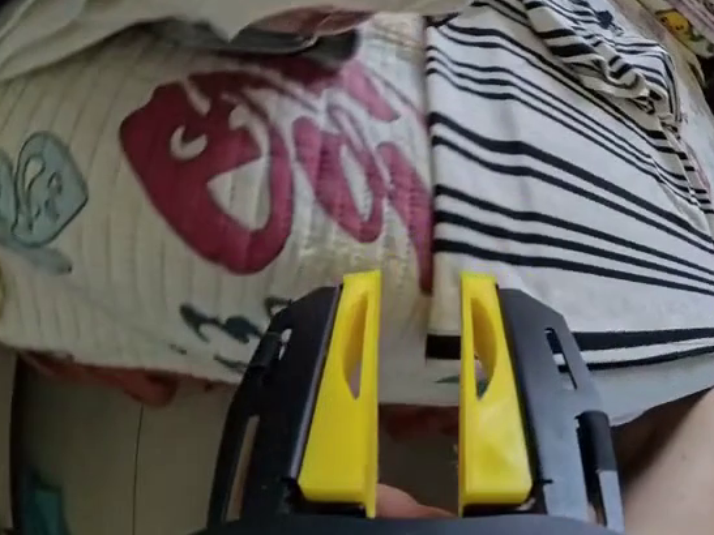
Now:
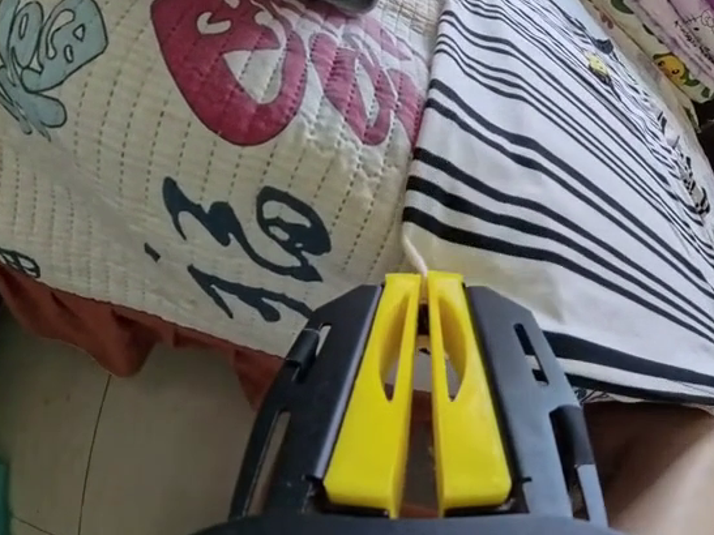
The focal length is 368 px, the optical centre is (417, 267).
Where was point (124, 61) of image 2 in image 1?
[110, 208]
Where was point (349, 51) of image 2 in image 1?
[334, 135]
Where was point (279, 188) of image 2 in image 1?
[285, 296]
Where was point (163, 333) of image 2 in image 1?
[194, 382]
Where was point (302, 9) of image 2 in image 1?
[279, 82]
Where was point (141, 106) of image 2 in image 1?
[140, 250]
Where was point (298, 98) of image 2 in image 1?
[289, 214]
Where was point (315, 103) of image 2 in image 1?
[306, 213]
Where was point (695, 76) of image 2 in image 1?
[699, 31]
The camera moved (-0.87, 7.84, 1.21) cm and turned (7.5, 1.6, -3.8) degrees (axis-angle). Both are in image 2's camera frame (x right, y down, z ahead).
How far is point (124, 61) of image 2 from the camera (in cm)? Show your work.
Same point in image 1: (110, 208)
Lens distortion: too large to triangulate
Depth by eye ≈ 12.5 cm
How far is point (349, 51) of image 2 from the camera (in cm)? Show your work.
Same point in image 1: (334, 135)
Lens distortion: too large to triangulate
Depth by eye ≈ 20.2 cm
